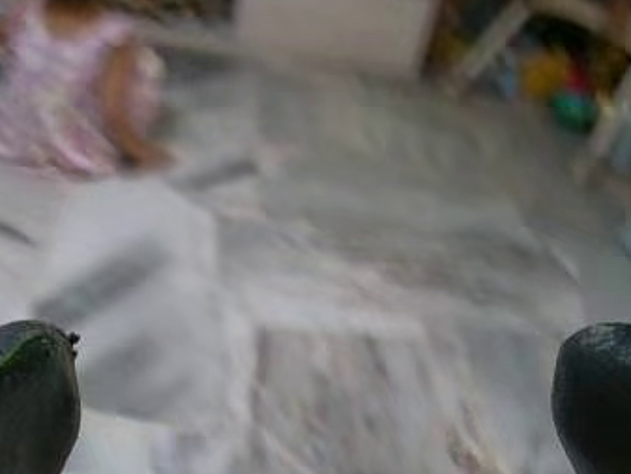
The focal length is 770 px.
Q: Who's closer to the camera, the surface at x=274, y=473 or the surface at x=332, y=377?
A: the surface at x=274, y=473
Q: Who's closer to the camera, the surface at x=220, y=454 or the surface at x=427, y=394?
A: the surface at x=220, y=454
Q: Give me the range from the camera to the surface at x=154, y=418. [cm] No need to be exact.
A: 109 cm
Q: How far does the camera sit from the surface at x=412, y=420 (cm)? No need to be exact.
A: 118 cm
Q: i need the depth for the surface at x=244, y=409
[cm] No need to be exact.
A: 114 cm
Q: So how far is the surface at x=332, y=377 from the surface at x=220, y=454 (cm)? No need to be exact.
A: 25 cm
